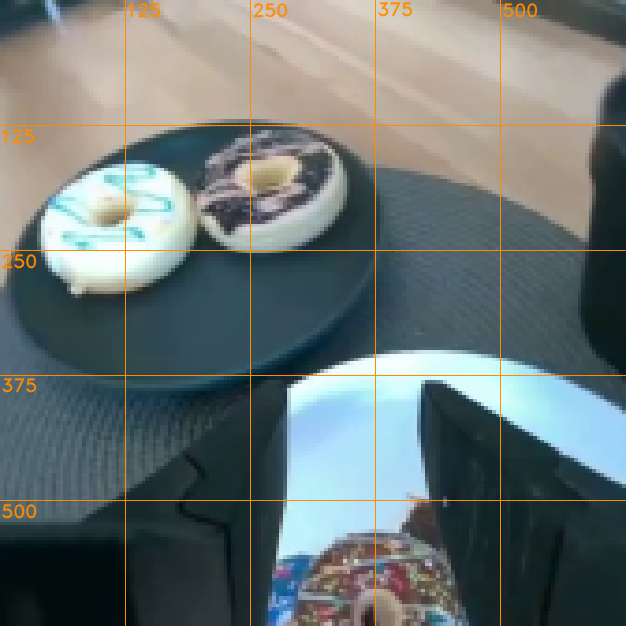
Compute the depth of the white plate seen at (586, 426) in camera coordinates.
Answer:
~21.2 centimeters.
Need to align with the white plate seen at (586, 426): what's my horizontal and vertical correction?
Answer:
Right 9.4 centimeters, then down 6.0 centimeters.
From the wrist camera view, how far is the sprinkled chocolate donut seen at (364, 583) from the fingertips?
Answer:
~7.9 centimeters.
